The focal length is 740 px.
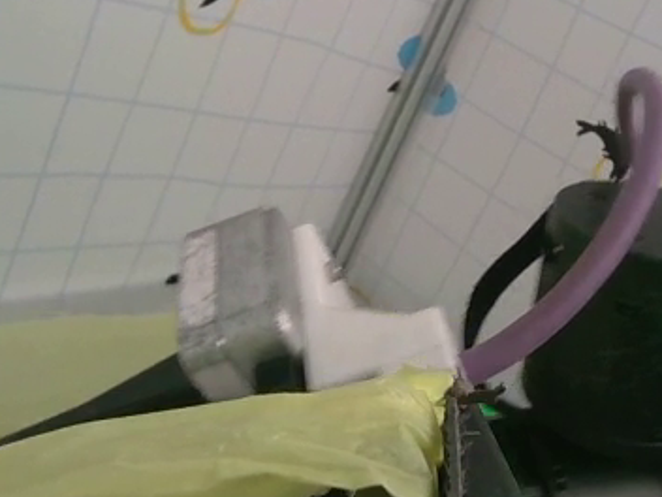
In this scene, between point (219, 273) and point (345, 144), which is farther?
point (345, 144)

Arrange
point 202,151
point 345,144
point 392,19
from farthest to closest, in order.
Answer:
point 345,144 → point 392,19 → point 202,151

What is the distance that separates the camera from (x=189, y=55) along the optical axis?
693 mm

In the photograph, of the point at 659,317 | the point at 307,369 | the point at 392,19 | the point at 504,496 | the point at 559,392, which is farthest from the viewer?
the point at 392,19

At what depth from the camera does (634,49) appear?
767 mm

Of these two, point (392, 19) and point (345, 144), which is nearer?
point (392, 19)

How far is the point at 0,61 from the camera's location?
0.58m

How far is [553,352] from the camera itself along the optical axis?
0.19m

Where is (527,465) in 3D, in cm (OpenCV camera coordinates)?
(5.4, 5.9, 20.3)

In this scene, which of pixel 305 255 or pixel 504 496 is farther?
pixel 305 255

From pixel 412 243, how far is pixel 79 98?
47.4cm

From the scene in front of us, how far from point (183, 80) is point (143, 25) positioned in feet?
0.25

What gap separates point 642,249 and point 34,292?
2.179 feet

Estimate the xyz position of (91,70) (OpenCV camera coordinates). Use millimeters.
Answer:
(-200, -150, 637)

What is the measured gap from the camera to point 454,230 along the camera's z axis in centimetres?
93.2

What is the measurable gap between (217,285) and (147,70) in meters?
0.57

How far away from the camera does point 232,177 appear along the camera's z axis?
2.710 ft

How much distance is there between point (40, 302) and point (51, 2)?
0.937 feet

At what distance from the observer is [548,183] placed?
2.774 feet

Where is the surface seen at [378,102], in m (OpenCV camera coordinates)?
(0.062, -0.186, 0.929)

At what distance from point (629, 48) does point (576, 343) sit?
69.1cm

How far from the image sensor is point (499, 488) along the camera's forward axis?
6.9 cm

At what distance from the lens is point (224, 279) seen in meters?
0.15
